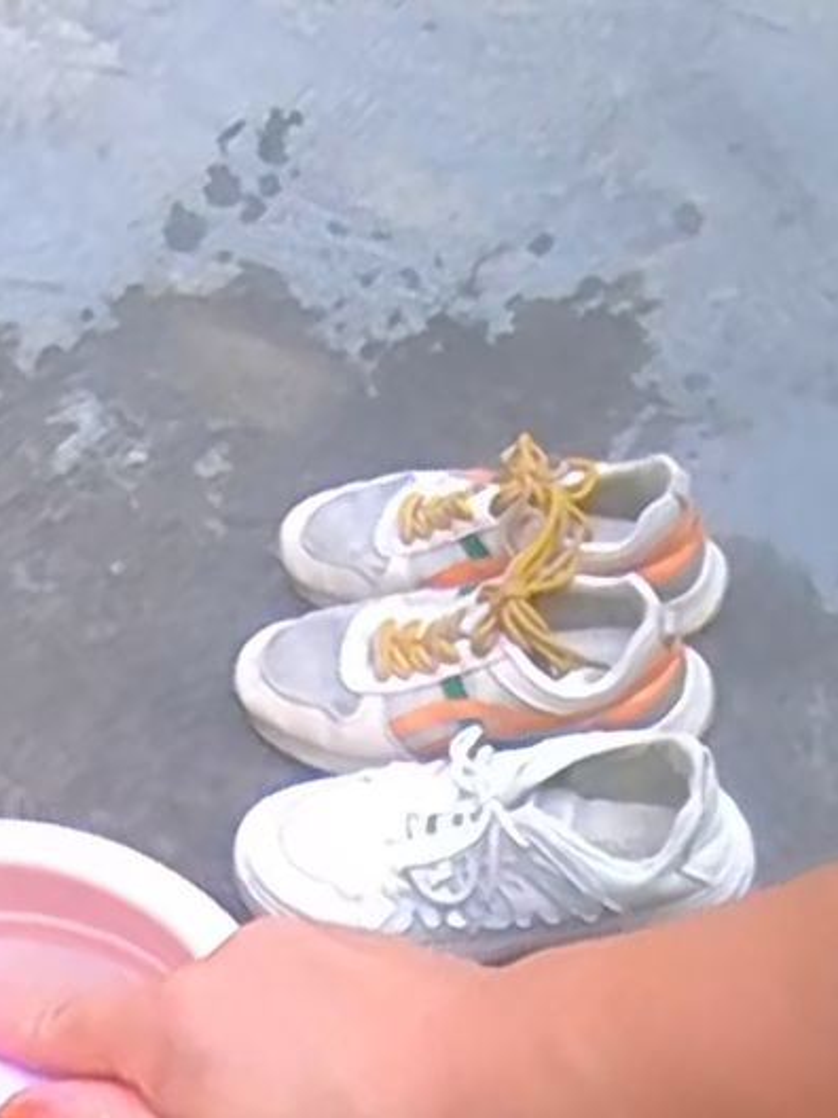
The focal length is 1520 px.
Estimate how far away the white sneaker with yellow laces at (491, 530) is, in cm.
86.0
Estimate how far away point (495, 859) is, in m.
0.70
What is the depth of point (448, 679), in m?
0.76
